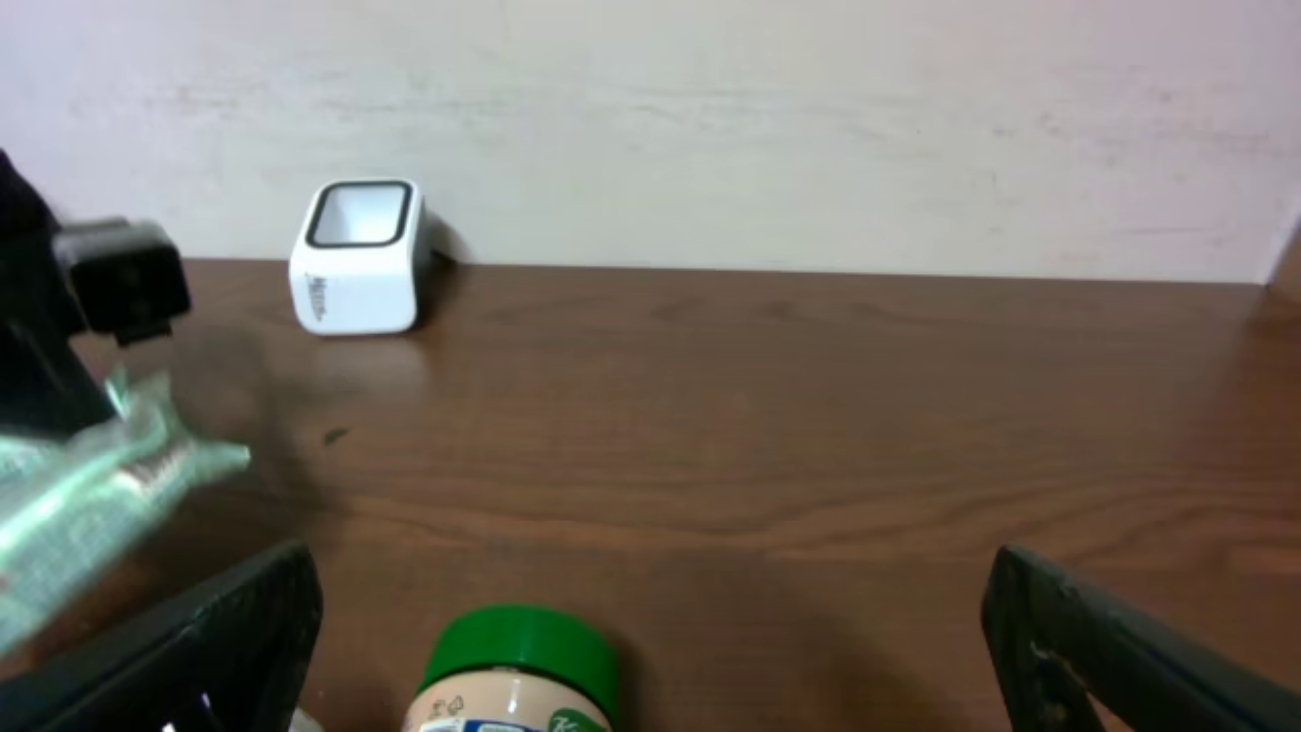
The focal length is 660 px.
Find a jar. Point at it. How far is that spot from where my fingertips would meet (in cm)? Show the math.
Where the fingertips would meet: at (643, 605), depth: about 9.5 cm
Jar: at (521, 678), depth: about 19.3 cm
Forward = object depth - fingertip depth = 19.3 - 9.5 = 9.8 cm
Right of the fingertips: about -3.6 cm
Down from the fingertips: about 5.7 cm
Distance = sqrt(forward^2 + right^2 + down^2) = sqrt(9.8^2 + (-3.6)^2 + 5.7^2) = 11.9 cm
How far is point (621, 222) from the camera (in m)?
0.598
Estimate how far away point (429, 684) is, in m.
0.204
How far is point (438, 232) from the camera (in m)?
0.610
